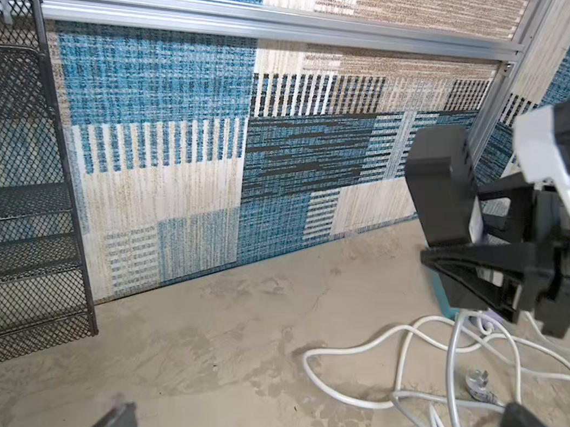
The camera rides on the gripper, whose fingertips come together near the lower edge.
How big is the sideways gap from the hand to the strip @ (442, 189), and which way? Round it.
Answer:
right 3 inches
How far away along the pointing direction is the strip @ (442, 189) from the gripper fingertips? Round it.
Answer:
6 inches
